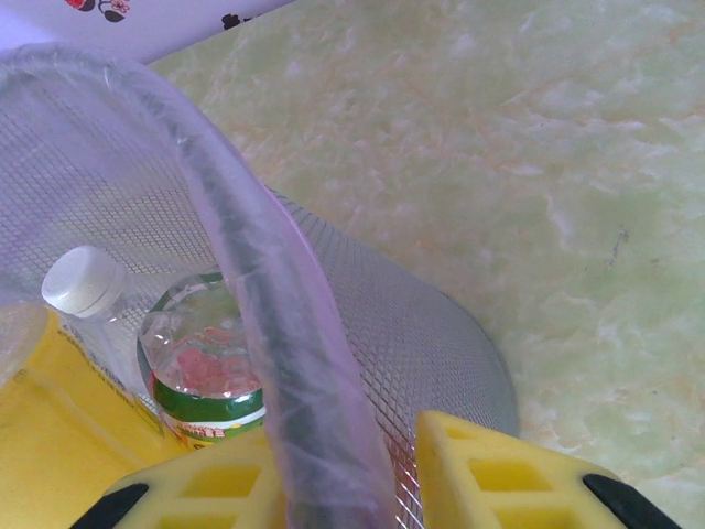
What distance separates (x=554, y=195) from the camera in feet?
1.009

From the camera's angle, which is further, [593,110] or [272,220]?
[593,110]

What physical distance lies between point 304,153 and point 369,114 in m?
0.076

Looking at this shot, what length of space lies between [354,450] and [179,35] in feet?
2.083

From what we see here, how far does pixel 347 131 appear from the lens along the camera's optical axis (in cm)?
40.6

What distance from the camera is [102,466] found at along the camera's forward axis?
0.378ft

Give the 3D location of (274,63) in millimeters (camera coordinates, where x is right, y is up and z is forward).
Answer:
(-89, 222, 470)

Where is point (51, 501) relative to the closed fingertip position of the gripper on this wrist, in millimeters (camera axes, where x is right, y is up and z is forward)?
(-76, -21, 11)

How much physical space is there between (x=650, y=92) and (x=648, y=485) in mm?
253

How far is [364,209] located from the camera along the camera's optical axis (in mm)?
383

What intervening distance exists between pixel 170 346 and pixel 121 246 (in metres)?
0.071

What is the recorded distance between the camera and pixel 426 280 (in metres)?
0.343

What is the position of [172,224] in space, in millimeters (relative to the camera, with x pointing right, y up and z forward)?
(-77, 17, 181)

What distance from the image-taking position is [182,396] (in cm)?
14.0

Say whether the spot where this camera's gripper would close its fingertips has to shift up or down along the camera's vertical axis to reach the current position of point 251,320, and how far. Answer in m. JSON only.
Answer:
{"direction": "up", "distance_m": 0.029}

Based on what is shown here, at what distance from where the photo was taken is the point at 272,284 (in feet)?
0.199

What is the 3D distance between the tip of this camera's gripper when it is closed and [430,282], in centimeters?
25.6

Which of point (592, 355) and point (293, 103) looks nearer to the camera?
point (592, 355)

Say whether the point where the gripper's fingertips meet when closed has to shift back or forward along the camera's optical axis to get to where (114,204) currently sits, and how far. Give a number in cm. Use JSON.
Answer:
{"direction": "forward", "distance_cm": 8.4}

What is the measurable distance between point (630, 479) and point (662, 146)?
213 millimetres

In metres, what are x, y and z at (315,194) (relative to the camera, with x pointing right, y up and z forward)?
(-0.038, 0.068, 0.412)

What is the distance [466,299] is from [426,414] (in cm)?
24.8

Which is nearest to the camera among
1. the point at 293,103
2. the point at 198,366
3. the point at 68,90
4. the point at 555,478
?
the point at 555,478

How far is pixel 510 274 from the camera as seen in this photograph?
313 millimetres

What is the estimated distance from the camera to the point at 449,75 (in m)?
0.364

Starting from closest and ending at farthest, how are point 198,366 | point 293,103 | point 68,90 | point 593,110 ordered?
point 68,90, point 198,366, point 593,110, point 293,103

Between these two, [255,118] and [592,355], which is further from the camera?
[255,118]
